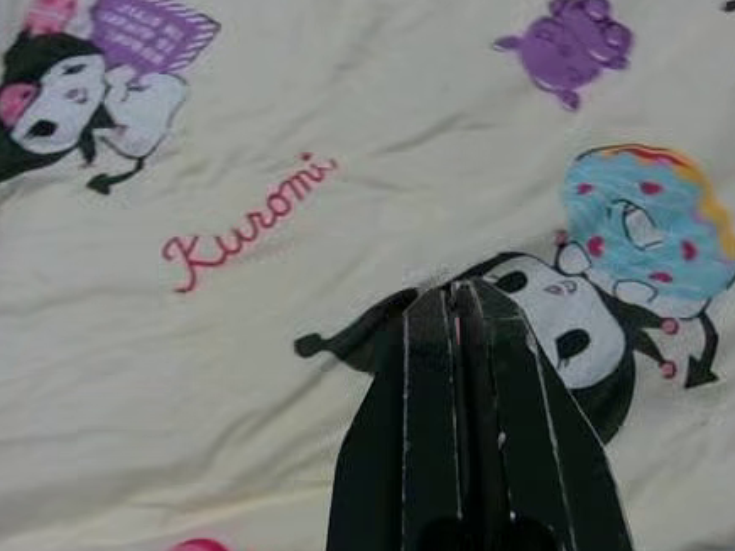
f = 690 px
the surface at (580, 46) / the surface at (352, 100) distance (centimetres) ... 18.7
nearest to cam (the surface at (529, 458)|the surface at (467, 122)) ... surface at (529, 458)
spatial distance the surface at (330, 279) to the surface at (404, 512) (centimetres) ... 37.7
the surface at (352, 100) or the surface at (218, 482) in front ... surface at (218, 482)
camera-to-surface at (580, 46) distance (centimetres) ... 53.2
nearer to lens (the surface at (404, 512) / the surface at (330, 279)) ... surface at (404, 512)
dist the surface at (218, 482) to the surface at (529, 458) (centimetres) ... 34.1
